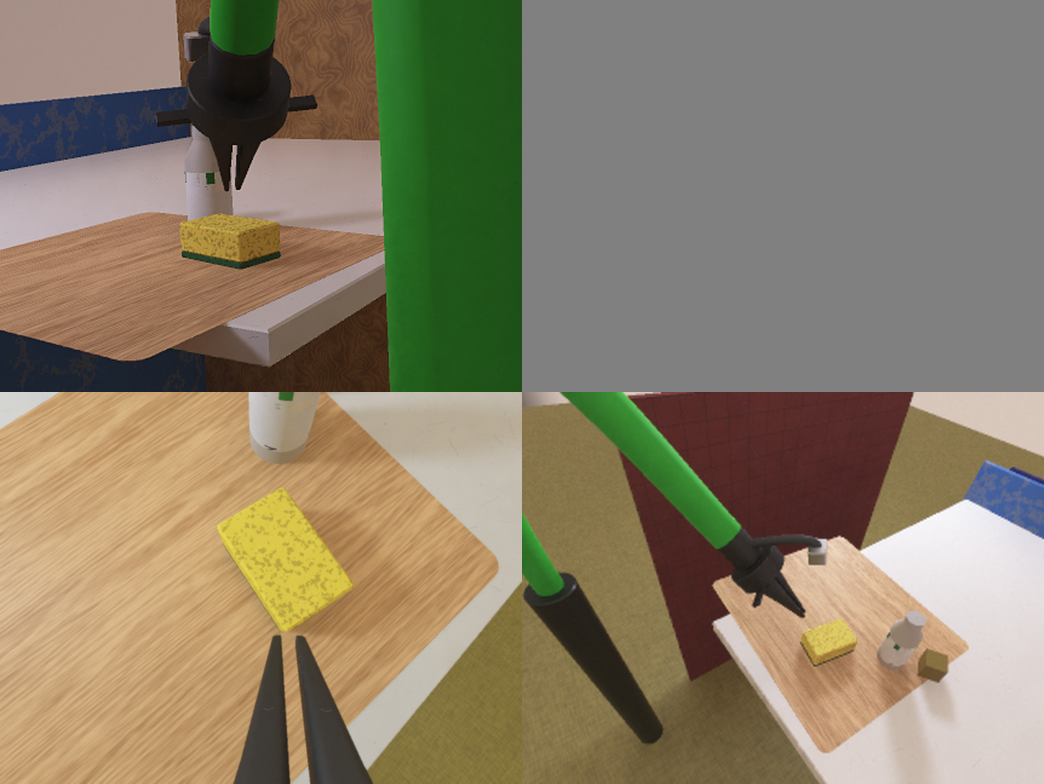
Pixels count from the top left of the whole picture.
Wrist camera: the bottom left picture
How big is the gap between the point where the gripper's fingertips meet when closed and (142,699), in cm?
13.4

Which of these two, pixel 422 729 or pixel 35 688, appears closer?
pixel 35 688

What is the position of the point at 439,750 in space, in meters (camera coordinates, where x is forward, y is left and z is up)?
(0.945, -0.694, -0.627)

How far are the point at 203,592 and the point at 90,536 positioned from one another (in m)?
0.10

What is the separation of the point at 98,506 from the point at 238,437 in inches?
5.36

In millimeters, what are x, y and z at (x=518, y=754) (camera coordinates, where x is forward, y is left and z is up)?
(949, -1002, -646)

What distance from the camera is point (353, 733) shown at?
0.18 m

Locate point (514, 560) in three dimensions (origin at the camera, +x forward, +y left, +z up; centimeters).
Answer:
(20.7, -21.5, 2.3)

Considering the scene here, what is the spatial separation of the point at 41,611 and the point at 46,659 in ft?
0.12

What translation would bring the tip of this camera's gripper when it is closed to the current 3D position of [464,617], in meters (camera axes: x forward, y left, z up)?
(0.085, -0.152, 0.000)

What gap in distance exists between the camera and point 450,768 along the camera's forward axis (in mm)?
934

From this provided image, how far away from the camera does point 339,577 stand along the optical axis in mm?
162

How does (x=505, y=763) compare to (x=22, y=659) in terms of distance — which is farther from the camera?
(x=505, y=763)

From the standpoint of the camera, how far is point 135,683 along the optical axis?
18.2cm

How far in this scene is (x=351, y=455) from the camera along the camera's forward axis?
219 mm

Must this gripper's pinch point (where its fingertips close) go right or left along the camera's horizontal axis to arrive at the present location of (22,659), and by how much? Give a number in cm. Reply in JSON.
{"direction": "left", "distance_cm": 19.1}

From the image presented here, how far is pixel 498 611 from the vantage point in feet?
3.43

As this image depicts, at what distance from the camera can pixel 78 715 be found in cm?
17.7

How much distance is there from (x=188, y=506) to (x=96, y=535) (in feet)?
0.26

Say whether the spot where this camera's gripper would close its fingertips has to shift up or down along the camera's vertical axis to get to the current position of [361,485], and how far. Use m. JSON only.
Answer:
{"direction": "up", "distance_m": 0.114}

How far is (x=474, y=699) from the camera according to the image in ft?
3.22

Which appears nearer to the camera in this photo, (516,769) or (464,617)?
(464,617)

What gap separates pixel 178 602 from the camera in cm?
19.3

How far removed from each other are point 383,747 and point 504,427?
30.6 cm

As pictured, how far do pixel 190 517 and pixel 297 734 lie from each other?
190 mm
